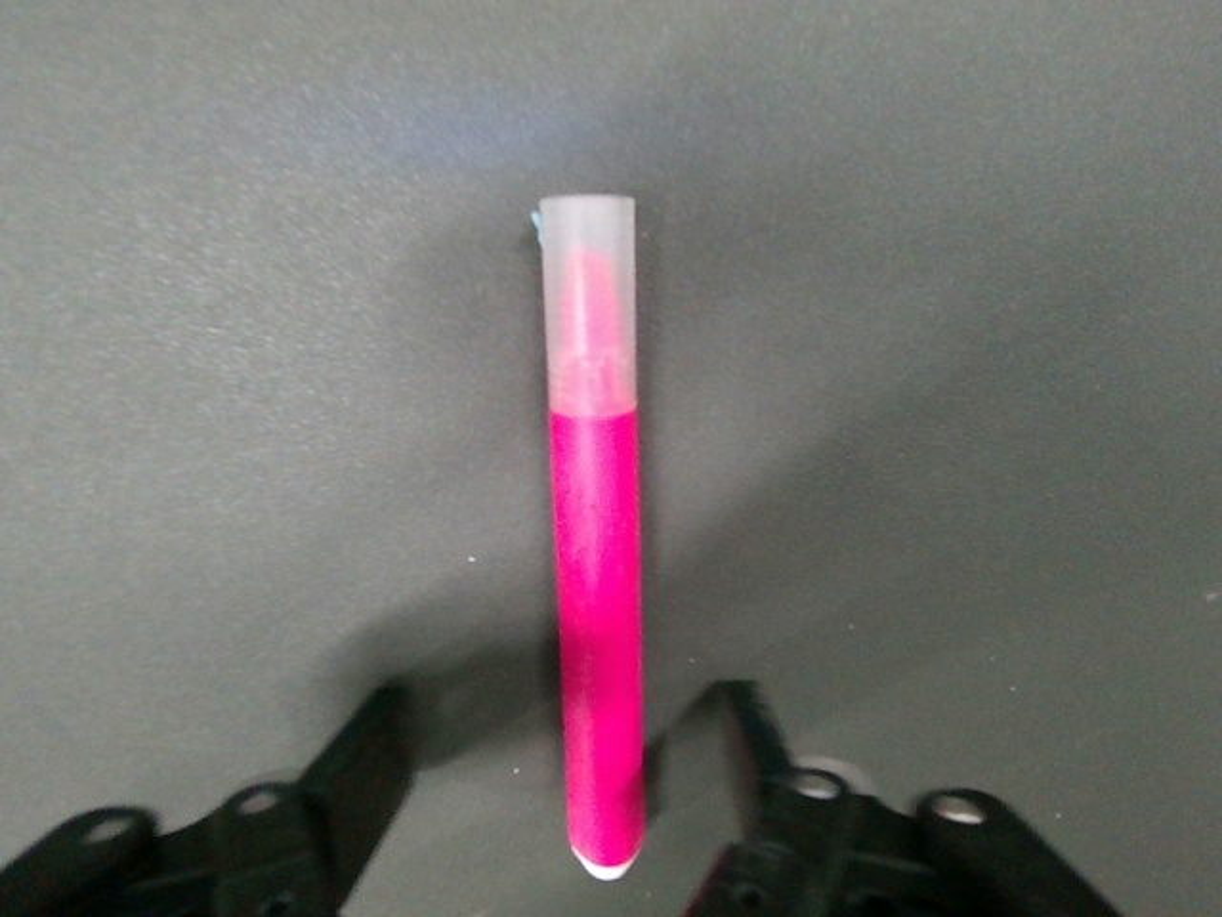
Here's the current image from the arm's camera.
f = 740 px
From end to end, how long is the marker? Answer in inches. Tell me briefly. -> 5 inches or so.
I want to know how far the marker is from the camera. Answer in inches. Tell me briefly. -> Close to 5 inches.
